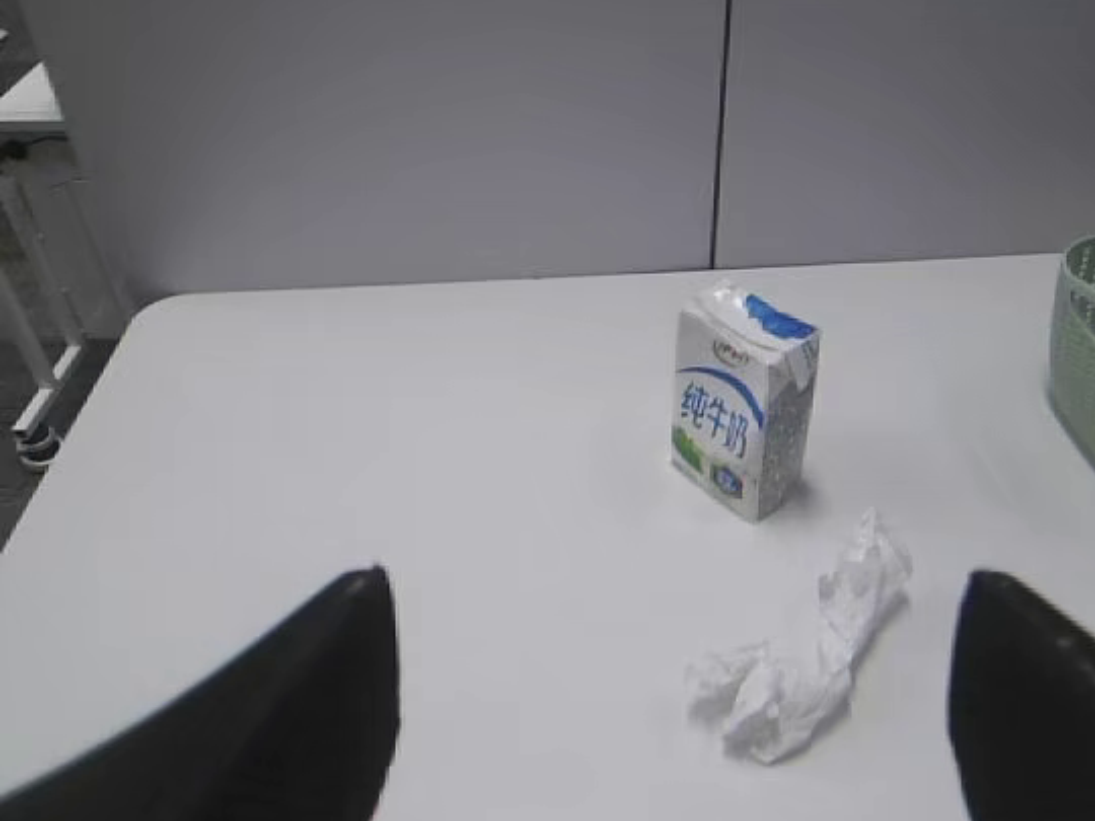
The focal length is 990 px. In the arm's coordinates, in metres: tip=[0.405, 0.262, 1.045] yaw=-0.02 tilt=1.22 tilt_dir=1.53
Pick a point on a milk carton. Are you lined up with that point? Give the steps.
Milk carton: pixel (745, 357)
Where the gripper would land, going straight down: below the picture
Gap right in the picture ~ 0.053 m
Gap up in the picture ~ 0.282 m
Picture right, in the arm's axes = (cos(yaw), sin(yaw)) = (cos(-0.02), sin(-0.02)) = (1.000, -0.020)
Picture up, in the arm's axes = (-sin(yaw), cos(yaw)) = (0.020, 1.000)
Move = gap right * picture right + gap up * picture up = 0.053 * (1.000, -0.020) + 0.282 * (0.020, 1.000) = (0.059, 0.281) m
Goal = tip + move = (0.405, 0.262) + (0.059, 0.281) = (0.464, 0.543) m
Length of the move = sqrt(0.059**2 + 0.281**2) = 0.287 m
Lined up (within 0.02 m)? 0.287 >= 0.02, so no
